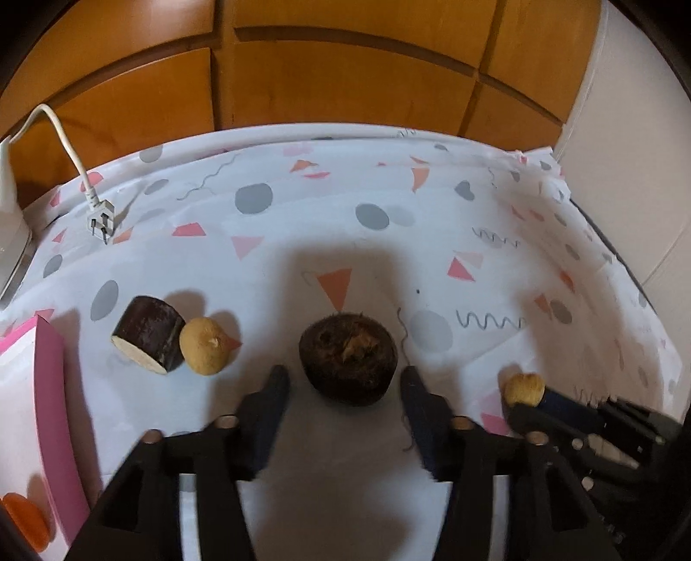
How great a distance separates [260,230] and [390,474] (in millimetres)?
181

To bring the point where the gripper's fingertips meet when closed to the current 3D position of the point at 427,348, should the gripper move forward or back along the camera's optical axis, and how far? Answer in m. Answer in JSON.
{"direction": "forward", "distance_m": 0.023}

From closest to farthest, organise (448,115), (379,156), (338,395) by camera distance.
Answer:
1. (338,395)
2. (379,156)
3. (448,115)

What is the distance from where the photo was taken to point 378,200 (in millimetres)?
234

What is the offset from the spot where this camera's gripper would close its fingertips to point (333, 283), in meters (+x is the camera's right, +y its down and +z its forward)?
(-0.006, -0.046, 0.041)

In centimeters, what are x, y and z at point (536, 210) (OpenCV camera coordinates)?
(30.0, -13.9, 31.4)

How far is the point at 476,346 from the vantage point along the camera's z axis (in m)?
0.160

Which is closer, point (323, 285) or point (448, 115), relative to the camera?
point (323, 285)

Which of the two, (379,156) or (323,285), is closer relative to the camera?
(323,285)

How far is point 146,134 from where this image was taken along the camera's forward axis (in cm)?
20.4

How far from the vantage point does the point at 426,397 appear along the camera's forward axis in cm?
9.2

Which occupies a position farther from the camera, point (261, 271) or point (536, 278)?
point (536, 278)

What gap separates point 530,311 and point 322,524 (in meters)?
0.218

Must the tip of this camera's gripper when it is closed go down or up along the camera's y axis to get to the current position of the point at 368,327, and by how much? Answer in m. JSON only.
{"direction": "up", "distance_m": 0.022}

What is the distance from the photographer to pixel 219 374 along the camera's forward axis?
0.123 meters

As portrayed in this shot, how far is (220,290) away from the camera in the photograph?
154 millimetres

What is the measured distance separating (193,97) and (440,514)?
418mm

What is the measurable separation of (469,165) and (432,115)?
0.453ft

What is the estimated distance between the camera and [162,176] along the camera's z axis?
0.737 feet

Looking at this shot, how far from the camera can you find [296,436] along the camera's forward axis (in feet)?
0.366

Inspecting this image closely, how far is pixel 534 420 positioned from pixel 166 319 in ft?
0.651

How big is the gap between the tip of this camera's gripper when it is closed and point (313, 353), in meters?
0.021

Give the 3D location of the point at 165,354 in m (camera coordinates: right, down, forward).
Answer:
(-0.083, 0.025, 0.102)

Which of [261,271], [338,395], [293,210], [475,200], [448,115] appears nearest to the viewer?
[338,395]

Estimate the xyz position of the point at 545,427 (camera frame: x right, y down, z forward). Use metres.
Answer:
(0.109, 0.069, 0.100)

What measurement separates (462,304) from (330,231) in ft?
0.374

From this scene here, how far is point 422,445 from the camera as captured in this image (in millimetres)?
78
